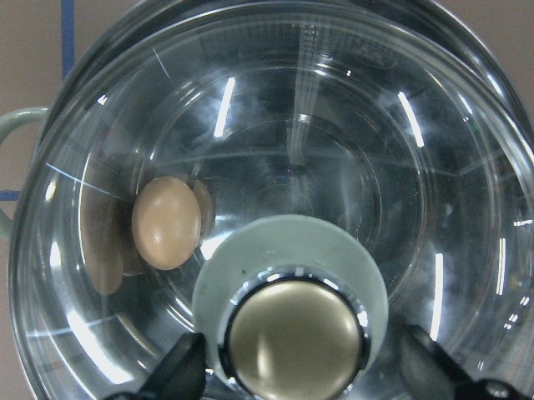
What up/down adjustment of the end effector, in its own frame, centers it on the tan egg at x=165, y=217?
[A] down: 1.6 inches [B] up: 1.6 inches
B
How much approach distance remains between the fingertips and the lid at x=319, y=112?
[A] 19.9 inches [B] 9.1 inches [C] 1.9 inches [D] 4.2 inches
D
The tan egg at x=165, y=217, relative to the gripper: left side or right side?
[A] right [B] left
B
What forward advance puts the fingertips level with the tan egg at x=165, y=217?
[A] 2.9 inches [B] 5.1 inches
A
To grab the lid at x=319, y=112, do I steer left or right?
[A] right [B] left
A
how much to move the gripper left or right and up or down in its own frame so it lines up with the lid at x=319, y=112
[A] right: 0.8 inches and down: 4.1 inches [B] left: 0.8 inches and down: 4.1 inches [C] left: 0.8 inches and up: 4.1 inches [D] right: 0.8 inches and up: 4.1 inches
D
